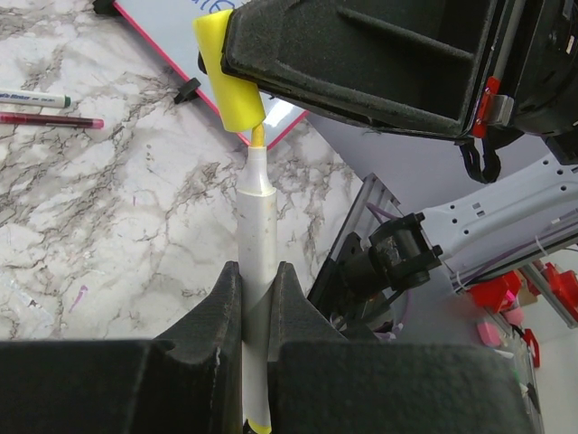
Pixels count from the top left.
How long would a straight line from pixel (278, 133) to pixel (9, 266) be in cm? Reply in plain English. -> Between pixel (278, 133) and pixel (9, 266), the distance is 36.1 cm.
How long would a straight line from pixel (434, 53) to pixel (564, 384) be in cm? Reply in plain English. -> Between pixel (434, 53) and pixel (564, 384), the distance is 304.4 cm.
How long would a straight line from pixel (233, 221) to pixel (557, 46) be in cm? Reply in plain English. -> Between pixel (233, 221) and pixel (557, 46), the distance is 39.0 cm.
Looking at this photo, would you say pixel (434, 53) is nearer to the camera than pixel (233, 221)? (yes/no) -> Yes
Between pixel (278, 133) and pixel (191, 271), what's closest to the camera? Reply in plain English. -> Measured from the camera, the closer of pixel (278, 133) and pixel (191, 271) is pixel (191, 271).
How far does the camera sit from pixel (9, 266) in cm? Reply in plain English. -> Looking through the camera, pixel (9, 266) is about 30.2 cm away.
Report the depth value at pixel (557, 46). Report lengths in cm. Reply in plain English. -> Pixel (557, 46) is at a depth of 15.4 cm.
